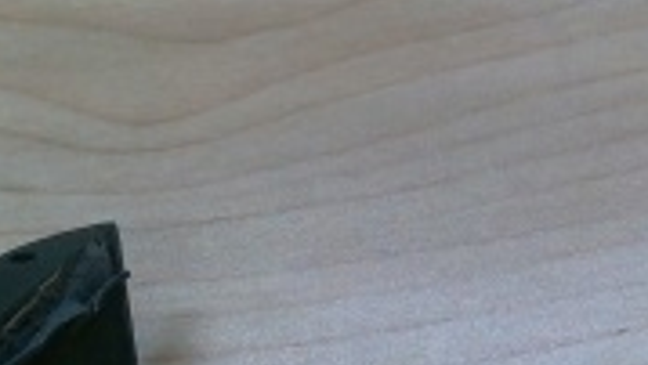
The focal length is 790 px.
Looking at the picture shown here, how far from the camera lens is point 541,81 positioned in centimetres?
14.6

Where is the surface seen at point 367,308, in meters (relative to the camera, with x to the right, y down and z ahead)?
(0.008, 0.021, 0.131)

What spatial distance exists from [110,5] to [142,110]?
2.6cm

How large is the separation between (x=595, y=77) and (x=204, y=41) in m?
0.076

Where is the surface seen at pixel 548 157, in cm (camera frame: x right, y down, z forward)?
(4.1, -0.5, 13.9)

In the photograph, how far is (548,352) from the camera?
4.87 inches

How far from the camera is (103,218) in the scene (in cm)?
14.6

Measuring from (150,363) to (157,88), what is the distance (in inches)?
2.08

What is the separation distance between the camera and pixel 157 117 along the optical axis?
15.3 centimetres

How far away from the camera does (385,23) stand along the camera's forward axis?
0.156m

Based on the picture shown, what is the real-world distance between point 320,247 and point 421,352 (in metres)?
0.026

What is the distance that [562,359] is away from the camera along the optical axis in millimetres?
123

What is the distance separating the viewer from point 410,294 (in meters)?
0.131

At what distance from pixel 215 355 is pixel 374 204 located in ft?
0.123

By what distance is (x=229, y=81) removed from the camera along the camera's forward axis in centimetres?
15.5

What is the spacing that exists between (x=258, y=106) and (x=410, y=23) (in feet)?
0.111

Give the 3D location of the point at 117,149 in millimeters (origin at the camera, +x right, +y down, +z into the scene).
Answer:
(-37, -6, 151)

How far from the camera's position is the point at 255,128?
0.150 metres
